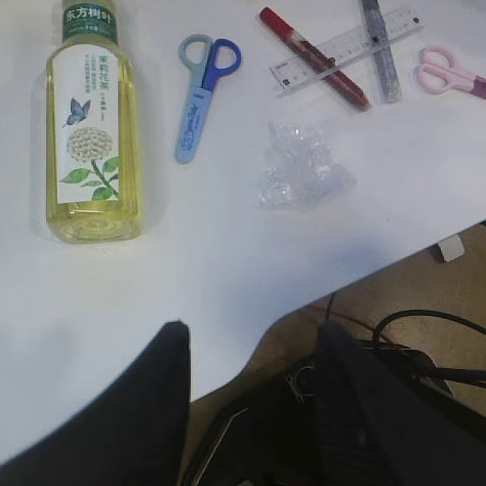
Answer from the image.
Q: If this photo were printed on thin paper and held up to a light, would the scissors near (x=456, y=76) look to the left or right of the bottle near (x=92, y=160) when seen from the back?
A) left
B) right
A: A) left
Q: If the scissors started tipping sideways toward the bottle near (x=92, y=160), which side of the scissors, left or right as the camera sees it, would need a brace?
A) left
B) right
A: A) left
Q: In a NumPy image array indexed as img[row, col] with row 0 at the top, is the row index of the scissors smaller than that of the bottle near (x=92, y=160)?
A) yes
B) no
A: A) yes
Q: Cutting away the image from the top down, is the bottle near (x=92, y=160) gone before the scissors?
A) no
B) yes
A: A) no
